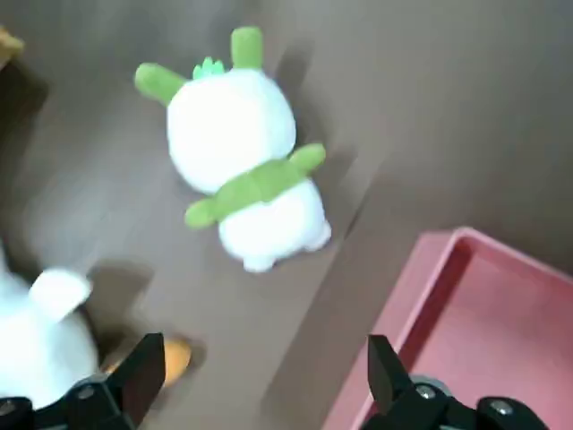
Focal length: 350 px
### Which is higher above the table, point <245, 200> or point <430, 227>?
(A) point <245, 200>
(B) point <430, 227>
A

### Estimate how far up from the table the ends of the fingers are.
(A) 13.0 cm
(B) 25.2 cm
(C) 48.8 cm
B

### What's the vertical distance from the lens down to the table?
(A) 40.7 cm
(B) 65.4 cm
A

